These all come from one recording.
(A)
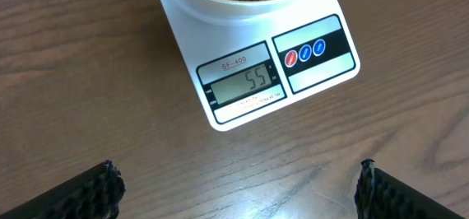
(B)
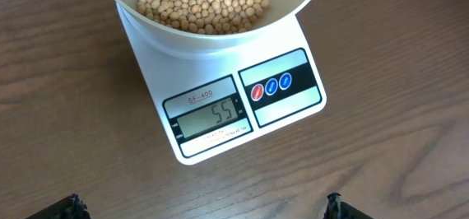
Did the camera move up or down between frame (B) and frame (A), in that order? down
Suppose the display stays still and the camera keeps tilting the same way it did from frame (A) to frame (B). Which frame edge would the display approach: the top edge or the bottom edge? the bottom edge
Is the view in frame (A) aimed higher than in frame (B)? no
